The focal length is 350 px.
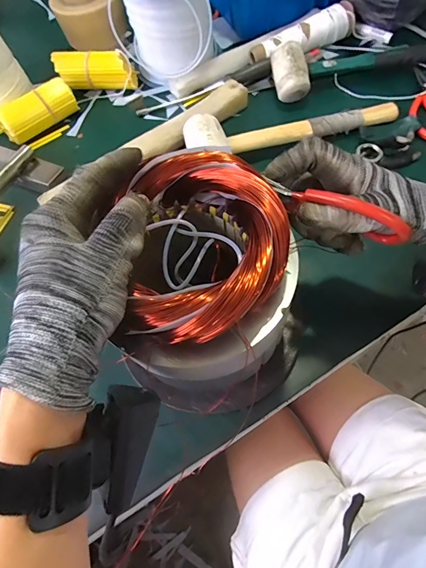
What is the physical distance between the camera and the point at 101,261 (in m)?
0.18

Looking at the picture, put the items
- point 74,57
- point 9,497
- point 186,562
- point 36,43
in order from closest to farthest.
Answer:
point 9,497, point 74,57, point 36,43, point 186,562

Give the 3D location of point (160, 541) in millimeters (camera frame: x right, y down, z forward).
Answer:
(-132, 651, 886)

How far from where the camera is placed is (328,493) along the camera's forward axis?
44.9 centimetres

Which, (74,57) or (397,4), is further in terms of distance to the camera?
(74,57)

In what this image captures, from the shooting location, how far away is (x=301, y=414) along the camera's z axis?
1.910 feet

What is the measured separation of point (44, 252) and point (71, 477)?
11.3cm

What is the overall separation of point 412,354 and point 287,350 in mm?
885

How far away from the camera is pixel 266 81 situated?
538 mm

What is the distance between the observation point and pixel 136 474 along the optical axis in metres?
0.22

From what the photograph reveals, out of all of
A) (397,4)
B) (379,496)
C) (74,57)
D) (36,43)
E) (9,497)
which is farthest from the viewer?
(36,43)

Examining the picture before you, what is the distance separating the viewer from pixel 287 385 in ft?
1.19

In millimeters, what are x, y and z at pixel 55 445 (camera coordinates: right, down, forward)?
(-75, 77, 166)

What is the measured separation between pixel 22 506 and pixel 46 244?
123 millimetres

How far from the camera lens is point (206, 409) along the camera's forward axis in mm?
343

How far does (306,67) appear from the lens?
49.6 cm

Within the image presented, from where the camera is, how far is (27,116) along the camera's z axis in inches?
20.32

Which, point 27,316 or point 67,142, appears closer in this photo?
point 27,316

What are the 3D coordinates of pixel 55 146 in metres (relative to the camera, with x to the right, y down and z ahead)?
(-0.237, -0.207, 0.528)

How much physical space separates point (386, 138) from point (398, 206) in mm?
293

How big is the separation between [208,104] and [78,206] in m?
0.37

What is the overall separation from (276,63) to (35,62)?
475 mm

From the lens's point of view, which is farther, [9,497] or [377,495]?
[377,495]
